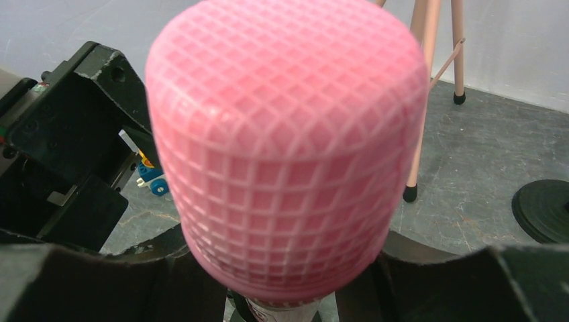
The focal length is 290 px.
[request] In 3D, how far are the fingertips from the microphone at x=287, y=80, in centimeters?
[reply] around 10.6 cm
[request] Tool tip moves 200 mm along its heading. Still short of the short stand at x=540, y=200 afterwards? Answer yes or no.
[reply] no
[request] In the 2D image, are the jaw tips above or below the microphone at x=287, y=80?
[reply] below
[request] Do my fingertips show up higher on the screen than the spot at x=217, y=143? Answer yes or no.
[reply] no
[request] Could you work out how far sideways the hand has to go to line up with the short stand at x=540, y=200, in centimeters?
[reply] right 33.7 cm
